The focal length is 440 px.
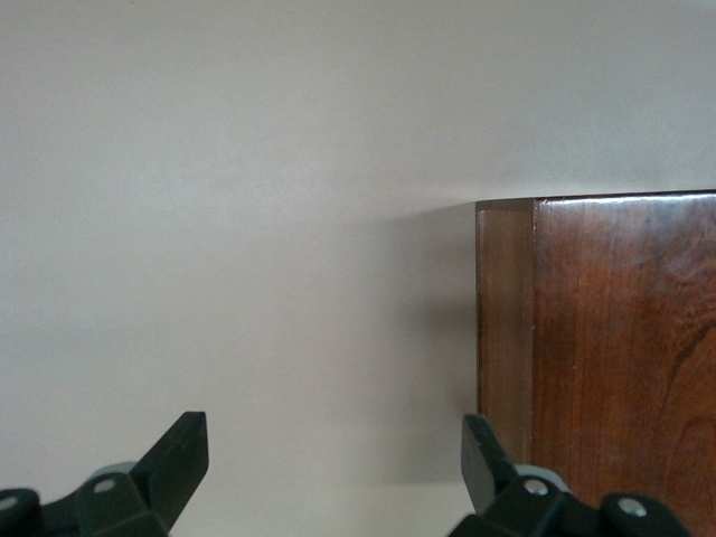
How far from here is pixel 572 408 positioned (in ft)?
1.294

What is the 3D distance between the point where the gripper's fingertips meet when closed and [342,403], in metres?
0.481

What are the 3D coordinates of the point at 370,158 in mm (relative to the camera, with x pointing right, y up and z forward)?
(12, 153, 576)

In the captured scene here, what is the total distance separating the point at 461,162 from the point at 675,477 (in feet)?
1.348

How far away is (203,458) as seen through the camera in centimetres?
15.0

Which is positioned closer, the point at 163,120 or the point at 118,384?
the point at 163,120

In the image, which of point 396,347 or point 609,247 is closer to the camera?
point 609,247

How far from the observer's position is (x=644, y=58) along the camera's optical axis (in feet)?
1.797

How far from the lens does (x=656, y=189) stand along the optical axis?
0.571 meters

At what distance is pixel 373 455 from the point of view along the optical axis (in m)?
0.640

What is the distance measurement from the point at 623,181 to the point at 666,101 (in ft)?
0.366

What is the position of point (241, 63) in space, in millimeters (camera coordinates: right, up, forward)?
(-157, 274, 562)

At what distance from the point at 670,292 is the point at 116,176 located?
65.8 cm

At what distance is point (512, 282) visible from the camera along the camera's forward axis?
43.7 centimetres

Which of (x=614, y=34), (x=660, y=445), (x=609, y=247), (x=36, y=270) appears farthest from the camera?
(x=36, y=270)

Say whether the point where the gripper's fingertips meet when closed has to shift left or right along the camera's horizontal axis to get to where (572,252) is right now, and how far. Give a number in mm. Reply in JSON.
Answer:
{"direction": "right", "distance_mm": 193}

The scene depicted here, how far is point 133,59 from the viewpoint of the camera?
0.565 m

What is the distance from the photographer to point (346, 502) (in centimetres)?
65.3

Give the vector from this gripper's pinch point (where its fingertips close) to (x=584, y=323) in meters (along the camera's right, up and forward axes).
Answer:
(0.208, 0.017, 0.218)

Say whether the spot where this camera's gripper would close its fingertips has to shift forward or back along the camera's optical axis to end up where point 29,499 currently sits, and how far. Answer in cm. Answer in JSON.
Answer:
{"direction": "back", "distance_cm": 6.5}

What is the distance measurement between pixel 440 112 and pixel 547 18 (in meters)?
0.175

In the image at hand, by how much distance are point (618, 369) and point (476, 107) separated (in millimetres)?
359

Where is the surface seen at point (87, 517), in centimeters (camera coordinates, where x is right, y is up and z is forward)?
(-6.1, -5.5, 9.6)

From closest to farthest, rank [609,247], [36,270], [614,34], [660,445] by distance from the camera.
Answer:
[609,247]
[660,445]
[614,34]
[36,270]

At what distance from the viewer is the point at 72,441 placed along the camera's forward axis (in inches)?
25.53

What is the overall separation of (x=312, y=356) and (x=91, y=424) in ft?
1.159

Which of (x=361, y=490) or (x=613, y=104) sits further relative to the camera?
(x=361, y=490)
